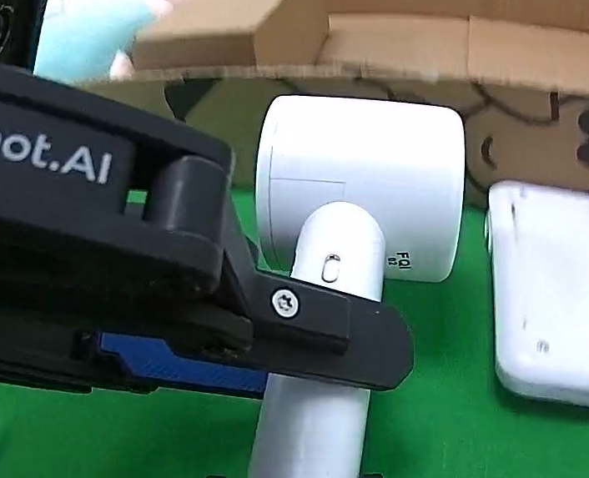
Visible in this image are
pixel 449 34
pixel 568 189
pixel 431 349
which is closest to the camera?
pixel 431 349

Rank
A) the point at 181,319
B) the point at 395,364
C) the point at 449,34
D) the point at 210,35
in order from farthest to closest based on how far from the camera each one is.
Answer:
the point at 449,34 > the point at 210,35 > the point at 395,364 > the point at 181,319

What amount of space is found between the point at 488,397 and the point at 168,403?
11.0 centimetres

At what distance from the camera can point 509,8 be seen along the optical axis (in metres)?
0.53

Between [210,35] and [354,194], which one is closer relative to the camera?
[354,194]

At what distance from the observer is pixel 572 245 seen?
18.3 centimetres

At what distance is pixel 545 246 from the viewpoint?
184 millimetres

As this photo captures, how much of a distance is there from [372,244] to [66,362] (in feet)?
0.28

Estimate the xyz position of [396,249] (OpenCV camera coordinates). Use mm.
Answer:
(29, 2, 145)

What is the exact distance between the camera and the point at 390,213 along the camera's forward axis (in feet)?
0.47

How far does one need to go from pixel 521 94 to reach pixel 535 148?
0.086 feet

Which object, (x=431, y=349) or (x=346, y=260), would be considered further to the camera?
(x=431, y=349)

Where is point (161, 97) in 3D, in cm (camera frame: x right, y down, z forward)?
(-6.2, -7.0, 23.6)

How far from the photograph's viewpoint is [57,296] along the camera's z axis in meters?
0.07

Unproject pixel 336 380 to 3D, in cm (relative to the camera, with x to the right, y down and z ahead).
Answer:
(0.9, 2.9, 10.4)

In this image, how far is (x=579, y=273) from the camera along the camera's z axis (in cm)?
17.2

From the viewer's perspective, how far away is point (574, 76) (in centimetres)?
36.4

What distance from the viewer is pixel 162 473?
0.15 metres

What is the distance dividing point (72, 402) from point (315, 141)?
0.416 feet

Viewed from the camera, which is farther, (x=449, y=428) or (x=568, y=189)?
(x=568, y=189)

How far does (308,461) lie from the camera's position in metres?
0.10

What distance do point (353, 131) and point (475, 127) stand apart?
9.2 cm
